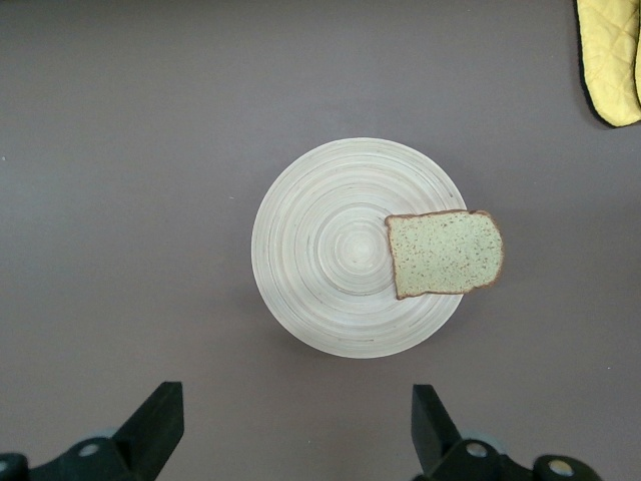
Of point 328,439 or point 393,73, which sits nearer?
point 393,73

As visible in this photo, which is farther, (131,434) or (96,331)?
(96,331)

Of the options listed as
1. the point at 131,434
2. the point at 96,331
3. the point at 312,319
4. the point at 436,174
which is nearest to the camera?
the point at 131,434

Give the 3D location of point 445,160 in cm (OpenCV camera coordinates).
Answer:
(16.8, -11.6, 53.7)

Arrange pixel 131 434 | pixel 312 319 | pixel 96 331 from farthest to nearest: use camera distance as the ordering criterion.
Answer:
pixel 96 331
pixel 312 319
pixel 131 434

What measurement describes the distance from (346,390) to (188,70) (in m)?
0.509

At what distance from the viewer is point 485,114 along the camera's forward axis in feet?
1.725

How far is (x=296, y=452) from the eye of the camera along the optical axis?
0.592 meters

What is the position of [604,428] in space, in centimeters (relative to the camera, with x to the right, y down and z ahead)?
(41.7, 27.2, 57.2)

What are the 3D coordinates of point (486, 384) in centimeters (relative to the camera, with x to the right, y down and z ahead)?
(24.1, 20.6, 57.1)

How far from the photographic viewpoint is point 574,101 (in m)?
0.519

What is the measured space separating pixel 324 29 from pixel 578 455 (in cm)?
71.9

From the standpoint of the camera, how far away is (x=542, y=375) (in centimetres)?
56.6

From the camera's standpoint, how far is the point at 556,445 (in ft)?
1.895

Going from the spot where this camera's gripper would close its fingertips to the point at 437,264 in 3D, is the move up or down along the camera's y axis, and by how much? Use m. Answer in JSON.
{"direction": "up", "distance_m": 0.037}

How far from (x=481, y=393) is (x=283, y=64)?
54.9 cm

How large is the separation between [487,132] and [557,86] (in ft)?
0.357

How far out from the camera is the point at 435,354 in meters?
0.570

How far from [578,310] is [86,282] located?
28.25 inches

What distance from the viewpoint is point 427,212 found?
52.1cm

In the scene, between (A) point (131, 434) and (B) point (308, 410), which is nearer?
(A) point (131, 434)

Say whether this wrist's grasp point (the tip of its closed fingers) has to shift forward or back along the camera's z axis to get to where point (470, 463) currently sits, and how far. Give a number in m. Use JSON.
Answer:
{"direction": "back", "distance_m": 0.066}

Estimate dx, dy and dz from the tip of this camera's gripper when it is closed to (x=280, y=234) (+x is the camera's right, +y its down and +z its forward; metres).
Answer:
(-0.048, -0.076, 0.370)

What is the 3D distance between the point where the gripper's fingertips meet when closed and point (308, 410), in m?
0.461

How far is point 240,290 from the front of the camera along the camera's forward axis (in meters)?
0.567

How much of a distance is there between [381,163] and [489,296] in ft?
0.810

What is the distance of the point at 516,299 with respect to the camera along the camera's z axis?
55.4 centimetres
